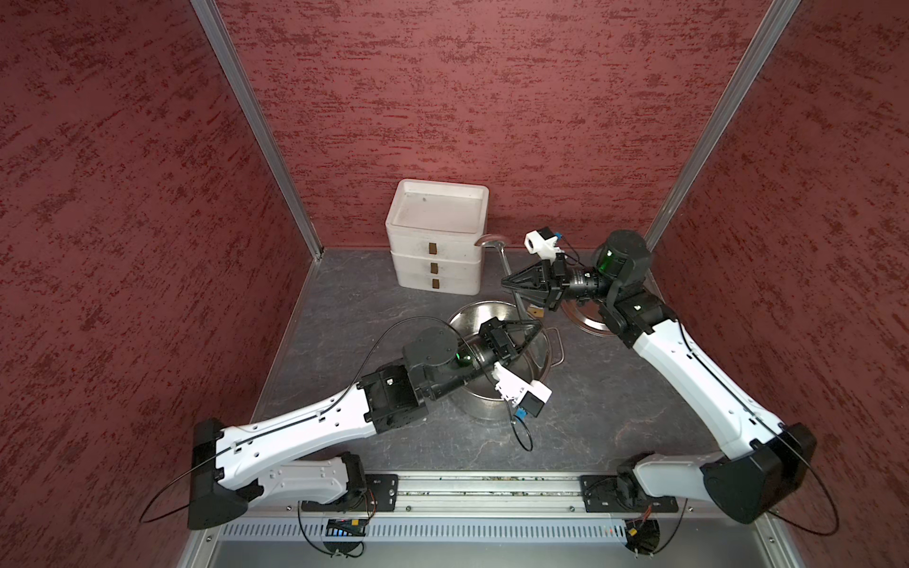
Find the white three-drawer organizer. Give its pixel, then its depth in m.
(434, 229), 0.936 m
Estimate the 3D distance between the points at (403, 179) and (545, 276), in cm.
64.2
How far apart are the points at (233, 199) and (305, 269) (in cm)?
40.7
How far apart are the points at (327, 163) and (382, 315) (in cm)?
47.9
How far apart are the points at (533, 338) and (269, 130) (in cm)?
89.9
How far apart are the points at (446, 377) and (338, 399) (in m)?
0.148
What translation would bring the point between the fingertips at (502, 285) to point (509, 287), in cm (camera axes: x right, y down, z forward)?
1.0, 0.4, -1.3
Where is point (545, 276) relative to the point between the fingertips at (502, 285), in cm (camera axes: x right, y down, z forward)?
6.9, -1.5, -2.0
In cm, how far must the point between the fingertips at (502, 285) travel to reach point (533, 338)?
10.7
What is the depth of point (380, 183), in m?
1.059
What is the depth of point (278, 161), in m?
0.976
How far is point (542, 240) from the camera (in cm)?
61.6
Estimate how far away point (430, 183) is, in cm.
103.8
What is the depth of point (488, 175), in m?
1.039
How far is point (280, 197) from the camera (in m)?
1.038
